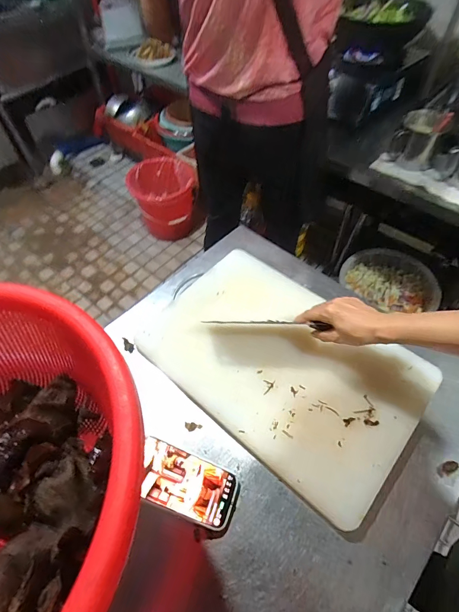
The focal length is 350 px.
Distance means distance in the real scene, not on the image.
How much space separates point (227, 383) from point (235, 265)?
0.824 ft

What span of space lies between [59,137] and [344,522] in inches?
98.09

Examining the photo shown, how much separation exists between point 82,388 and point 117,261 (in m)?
1.48

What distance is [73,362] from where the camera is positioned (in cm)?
43.9

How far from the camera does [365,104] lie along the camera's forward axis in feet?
3.72

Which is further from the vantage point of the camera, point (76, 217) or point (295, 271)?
point (76, 217)

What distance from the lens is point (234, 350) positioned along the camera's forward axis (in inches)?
23.79

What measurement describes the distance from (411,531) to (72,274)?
1712 millimetres

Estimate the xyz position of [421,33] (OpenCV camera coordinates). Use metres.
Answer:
(0.595, -0.845, 1.081)

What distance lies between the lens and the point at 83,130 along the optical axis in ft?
7.26

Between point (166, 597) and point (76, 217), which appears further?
point (76, 217)

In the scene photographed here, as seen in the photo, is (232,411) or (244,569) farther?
(232,411)

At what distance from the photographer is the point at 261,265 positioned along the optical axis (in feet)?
2.36

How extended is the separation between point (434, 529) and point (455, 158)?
2.846ft

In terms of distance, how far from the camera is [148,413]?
1.862ft

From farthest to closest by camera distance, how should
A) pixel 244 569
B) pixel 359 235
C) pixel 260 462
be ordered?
pixel 359 235 → pixel 260 462 → pixel 244 569

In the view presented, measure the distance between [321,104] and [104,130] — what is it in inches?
64.46

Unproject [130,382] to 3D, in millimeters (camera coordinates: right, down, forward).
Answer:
(-93, 72, 329)

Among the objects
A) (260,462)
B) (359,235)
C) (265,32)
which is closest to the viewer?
(260,462)

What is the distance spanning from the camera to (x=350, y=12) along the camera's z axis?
1192mm

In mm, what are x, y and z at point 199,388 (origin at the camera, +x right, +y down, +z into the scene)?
(-49, 135, 570)

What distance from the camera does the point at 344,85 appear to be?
3.531ft

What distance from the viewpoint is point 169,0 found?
30.75 inches
